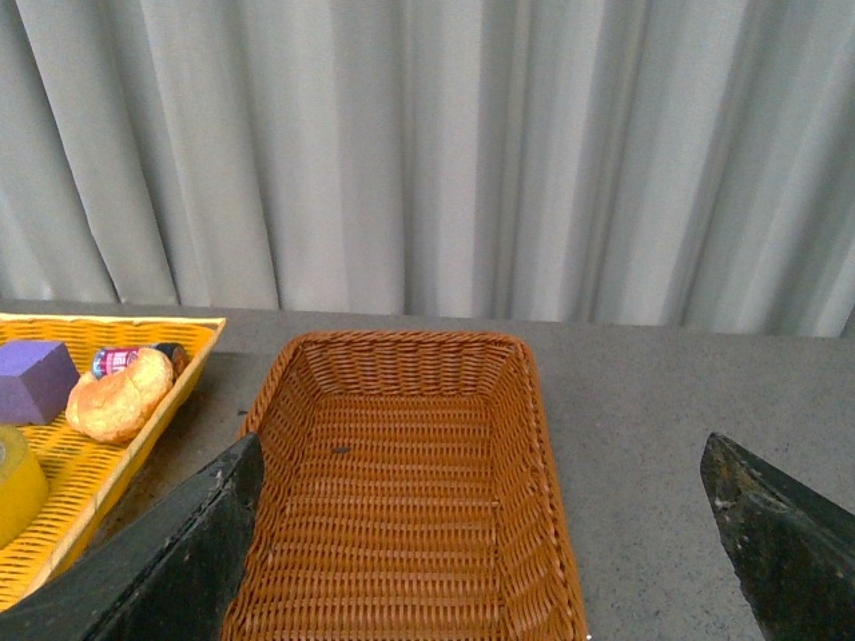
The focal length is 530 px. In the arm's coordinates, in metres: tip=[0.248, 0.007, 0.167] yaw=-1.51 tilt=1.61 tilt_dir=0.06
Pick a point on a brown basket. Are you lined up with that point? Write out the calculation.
Brown basket: pixel (402, 496)
Where the gripper would land if lowered straight down: below the picture
Gap right in the picture ≈ -0.037 m
Gap up in the picture ≈ 0.239 m
Picture right, in the arm's axes = (cos(yaw), sin(yaw)) = (cos(-1.51), sin(-1.51)) = (0.061, -0.998)
Picture up, in the arm's axes = (-sin(yaw), cos(yaw)) = (0.998, 0.061)
Move = gap right * picture right + gap up * picture up = -0.037 * (0.061, -0.998) + 0.239 * (0.998, 0.061) = (0.236, 0.052) m
New position = tip + move = (0.248, 0.007) + (0.236, 0.052) = (0.484, 0.059) m
Distance to move = sqrt(0.236^2 + 0.052^2) = 0.242 m
Lined up (within 0.02 m)? 0.242 >= 0.02, so no
